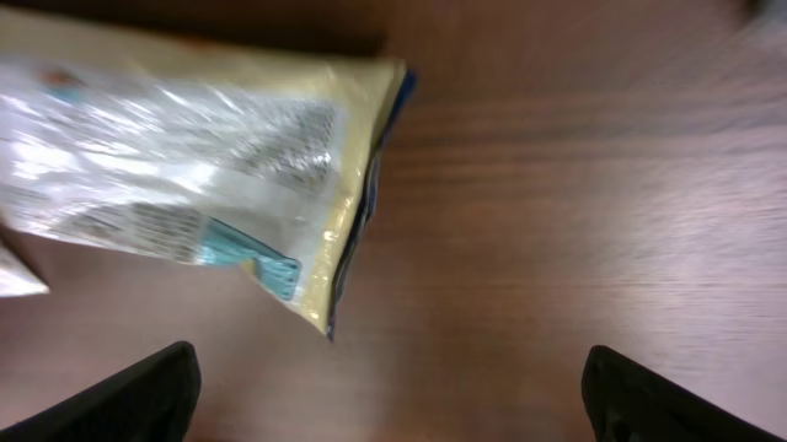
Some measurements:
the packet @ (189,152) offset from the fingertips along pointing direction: 12 centimetres.
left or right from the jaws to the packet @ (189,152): Left.
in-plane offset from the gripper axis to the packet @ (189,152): Left: 10 centimetres and up: 2 centimetres.
